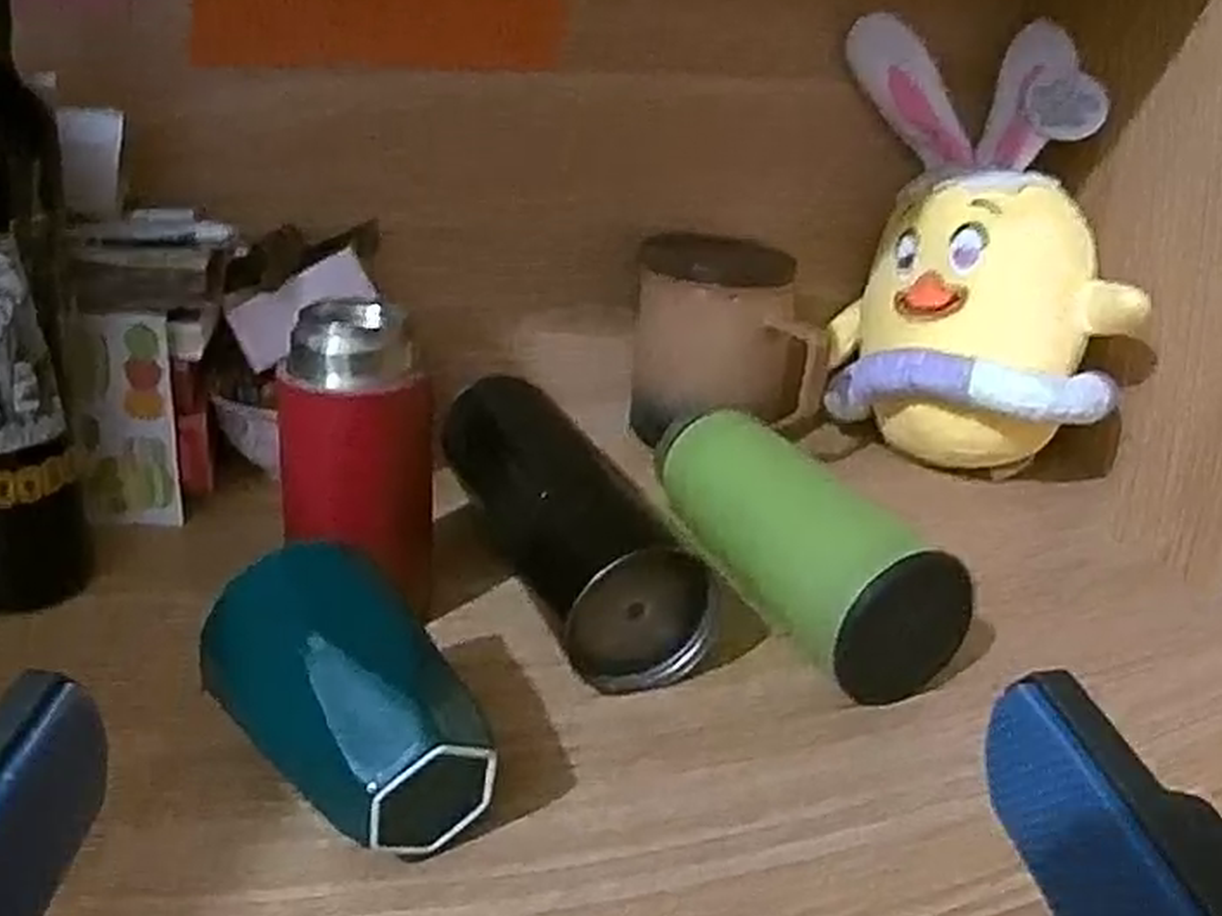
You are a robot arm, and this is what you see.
Left/right direction to push the red flask at (351,381) to the mug at (716,303): right.
Sliding the green tumbler at (821,560) over to the mug at (716,303) would move it in the image in this vertical direction: up.
To place the black tumbler at (630,600) at the red flask at (351,381), the robot would have to move it horizontally to the left in the image.
